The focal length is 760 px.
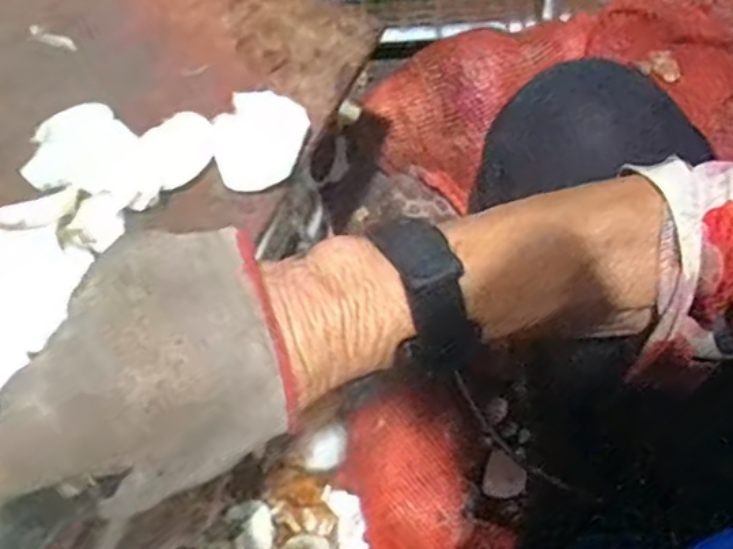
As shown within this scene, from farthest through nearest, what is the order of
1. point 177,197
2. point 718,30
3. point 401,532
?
point 718,30
point 401,532
point 177,197

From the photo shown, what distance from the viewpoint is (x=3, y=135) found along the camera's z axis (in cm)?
57.3

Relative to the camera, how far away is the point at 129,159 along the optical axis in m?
0.546

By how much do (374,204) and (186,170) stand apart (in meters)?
0.327

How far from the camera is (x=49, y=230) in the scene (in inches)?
20.80

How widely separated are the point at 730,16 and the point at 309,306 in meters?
0.691

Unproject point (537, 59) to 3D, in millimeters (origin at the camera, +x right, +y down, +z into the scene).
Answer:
(177, -222, 769)

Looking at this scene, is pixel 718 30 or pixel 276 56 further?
pixel 718 30

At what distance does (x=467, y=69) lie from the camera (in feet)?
2.578

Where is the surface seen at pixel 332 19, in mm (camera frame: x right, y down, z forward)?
(-24, -193, 585)

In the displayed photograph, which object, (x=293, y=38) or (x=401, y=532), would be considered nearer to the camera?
(x=293, y=38)

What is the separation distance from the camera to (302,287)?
0.291 meters

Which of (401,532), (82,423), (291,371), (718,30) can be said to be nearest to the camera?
(82,423)

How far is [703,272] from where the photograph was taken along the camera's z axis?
294 millimetres

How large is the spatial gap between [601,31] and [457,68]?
0.152 m

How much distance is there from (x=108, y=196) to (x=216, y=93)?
10.7 centimetres

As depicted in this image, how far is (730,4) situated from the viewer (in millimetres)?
758

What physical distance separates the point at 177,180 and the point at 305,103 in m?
0.103

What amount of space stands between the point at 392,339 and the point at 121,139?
0.330 m

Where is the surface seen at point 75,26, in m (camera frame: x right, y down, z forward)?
(-0.211, -0.183, 0.597)

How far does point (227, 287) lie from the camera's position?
27.8 centimetres

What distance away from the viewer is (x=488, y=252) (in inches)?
11.75

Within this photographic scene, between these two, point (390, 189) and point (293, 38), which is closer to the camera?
point (293, 38)
